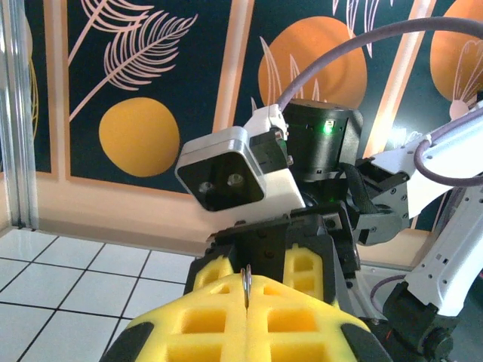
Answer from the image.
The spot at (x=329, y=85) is 41 centimetres above the tabletop.
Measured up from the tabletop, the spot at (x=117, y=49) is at 40 centimetres.
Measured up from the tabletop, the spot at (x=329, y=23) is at 52 centimetres.
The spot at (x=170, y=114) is 29 centimetres above the tabletop.
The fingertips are 34 centimetres off the tabletop.
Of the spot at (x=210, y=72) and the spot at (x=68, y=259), the spot at (x=210, y=72) is higher.
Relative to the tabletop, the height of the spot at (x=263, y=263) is 29 centimetres.
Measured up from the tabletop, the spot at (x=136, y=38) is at 42 centimetres.
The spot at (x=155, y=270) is 0 centimetres above the tabletop.
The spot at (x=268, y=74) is 41 centimetres above the tabletop.
